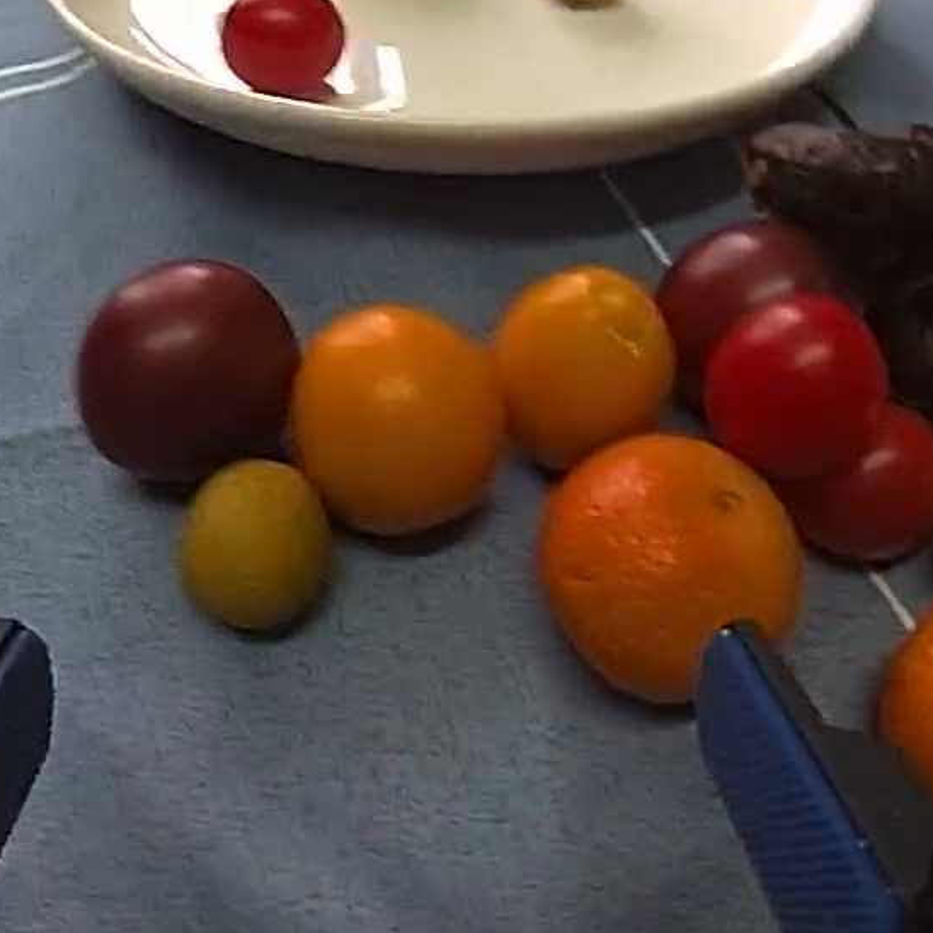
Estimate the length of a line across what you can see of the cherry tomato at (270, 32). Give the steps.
True size ≈ 3.1 cm
Edge pixels: (225, 13), (338, 61)
Size in the image = √((338 - 225)² + (61 - 13)²) = 123 px
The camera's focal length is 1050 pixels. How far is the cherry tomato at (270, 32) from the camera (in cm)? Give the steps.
Distance = focal length × true size / size in the image = 1050 × 3.1 / 123 = 26.5 cm
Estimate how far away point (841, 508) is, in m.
0.167
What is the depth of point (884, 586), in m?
0.172
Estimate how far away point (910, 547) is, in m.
0.168
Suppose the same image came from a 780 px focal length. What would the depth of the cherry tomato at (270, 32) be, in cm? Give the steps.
Distance = focal length × true size / size in the image = 780 × 3.1 / 123 = 19.7 cm
